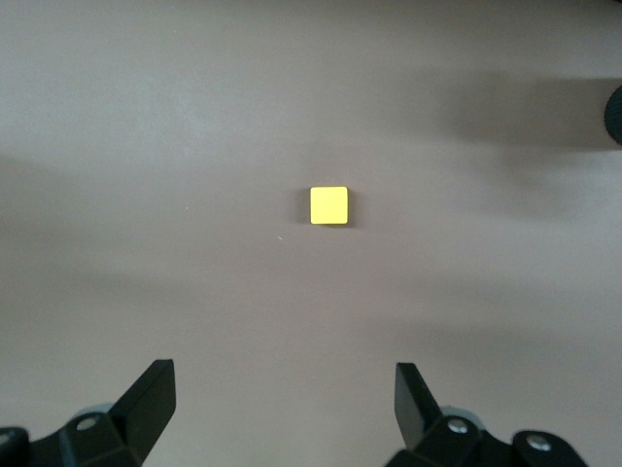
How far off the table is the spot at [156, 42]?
approximately 0.000 m
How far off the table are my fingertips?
approximately 0.404 m
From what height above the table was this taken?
approximately 0.557 m
